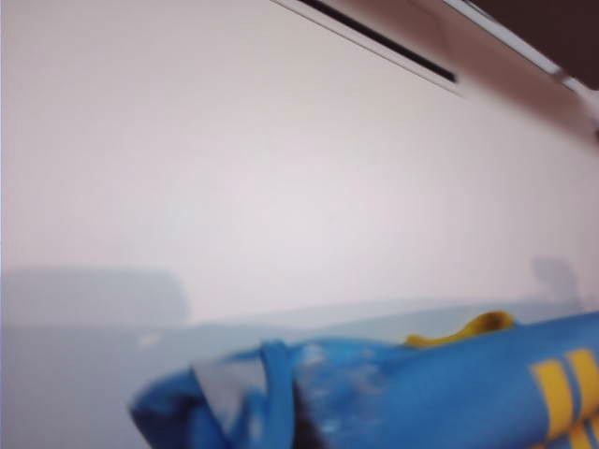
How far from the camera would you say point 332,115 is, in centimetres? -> roughly 32.7 centimetres
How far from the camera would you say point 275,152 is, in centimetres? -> roughly 27.9 centimetres
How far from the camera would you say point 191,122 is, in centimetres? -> roughly 25.0 centimetres
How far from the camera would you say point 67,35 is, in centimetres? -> roughly 22.5 centimetres
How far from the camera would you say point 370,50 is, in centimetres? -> roughly 39.2 centimetres
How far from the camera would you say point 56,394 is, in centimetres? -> roughly 16.7 centimetres
